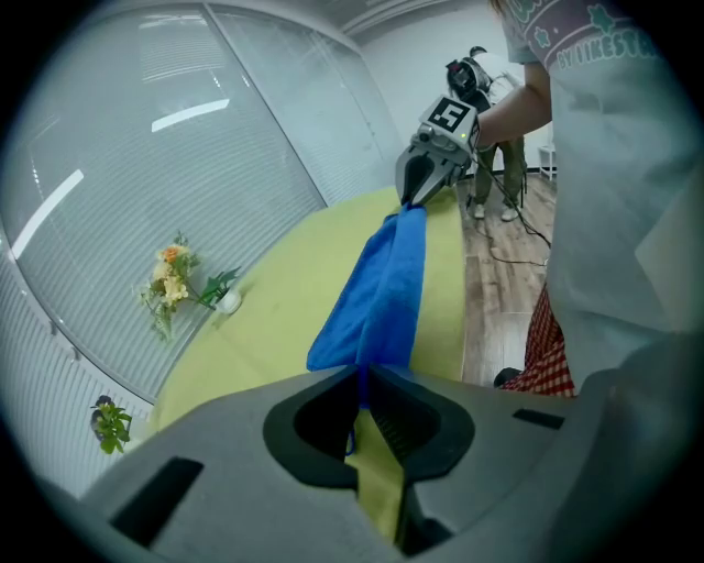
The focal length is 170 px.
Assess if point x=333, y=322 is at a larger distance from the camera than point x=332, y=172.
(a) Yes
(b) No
b
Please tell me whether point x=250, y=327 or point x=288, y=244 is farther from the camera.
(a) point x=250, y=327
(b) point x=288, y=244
b
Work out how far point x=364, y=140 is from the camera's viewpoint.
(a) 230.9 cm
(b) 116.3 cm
b
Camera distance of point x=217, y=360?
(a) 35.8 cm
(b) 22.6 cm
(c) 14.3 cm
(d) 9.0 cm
b
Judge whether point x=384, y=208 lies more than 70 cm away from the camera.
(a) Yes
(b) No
b
